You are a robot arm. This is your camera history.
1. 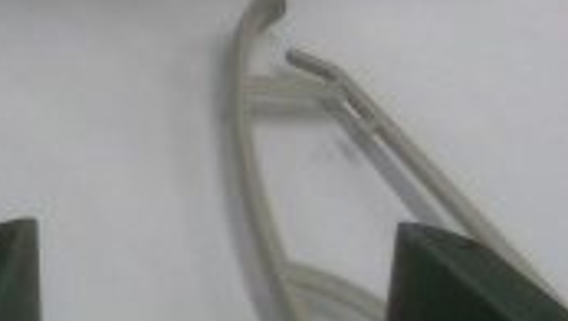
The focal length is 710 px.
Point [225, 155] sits thirty-one centimetres from the camera.
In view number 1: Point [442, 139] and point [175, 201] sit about fourteen centimetres from each other.
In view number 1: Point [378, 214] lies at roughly thirty centimetres from the camera.
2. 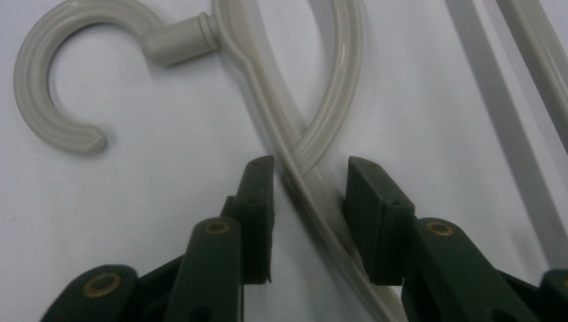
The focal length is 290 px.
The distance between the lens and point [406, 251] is seven centimetres.
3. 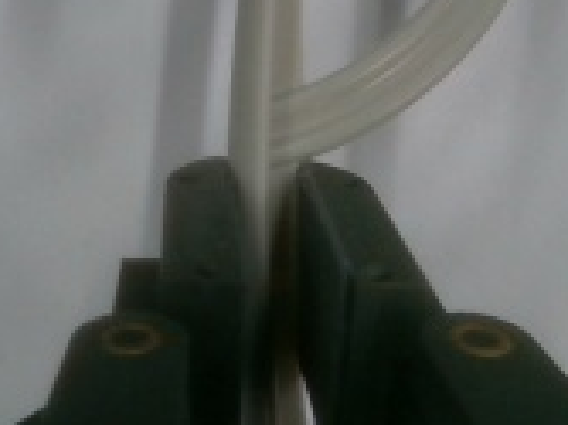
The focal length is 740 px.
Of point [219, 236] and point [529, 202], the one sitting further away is point [529, 202].
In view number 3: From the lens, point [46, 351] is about fourteen centimetres away.
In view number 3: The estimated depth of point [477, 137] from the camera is fifteen centimetres.
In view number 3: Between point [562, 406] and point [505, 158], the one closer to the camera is point [562, 406].
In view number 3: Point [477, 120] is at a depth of fifteen centimetres.
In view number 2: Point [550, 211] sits nine centimetres from the camera.
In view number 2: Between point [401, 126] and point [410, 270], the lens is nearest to point [410, 270].
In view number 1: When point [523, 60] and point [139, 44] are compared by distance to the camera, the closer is point [139, 44].
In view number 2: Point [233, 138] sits nine centimetres from the camera.
